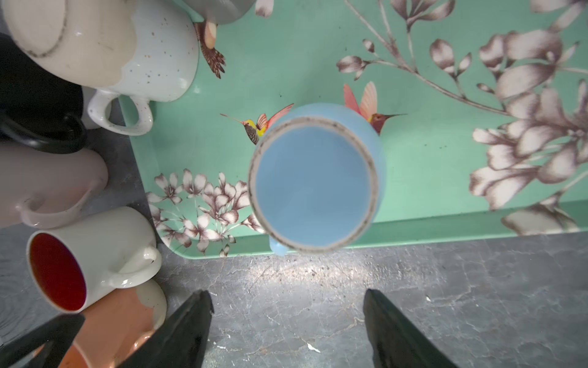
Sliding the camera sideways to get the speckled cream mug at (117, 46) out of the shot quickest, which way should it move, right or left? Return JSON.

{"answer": "right"}

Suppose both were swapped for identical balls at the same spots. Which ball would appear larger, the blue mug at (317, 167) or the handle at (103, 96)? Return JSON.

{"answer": "the blue mug"}

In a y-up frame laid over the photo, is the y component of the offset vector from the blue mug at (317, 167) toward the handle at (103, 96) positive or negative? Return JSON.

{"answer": "positive"}

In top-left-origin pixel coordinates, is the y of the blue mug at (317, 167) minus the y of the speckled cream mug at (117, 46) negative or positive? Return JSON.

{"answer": "positive"}

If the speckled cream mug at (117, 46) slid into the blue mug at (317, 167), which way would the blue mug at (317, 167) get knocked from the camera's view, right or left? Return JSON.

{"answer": "right"}

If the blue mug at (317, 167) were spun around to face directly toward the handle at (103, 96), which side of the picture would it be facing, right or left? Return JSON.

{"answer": "left"}

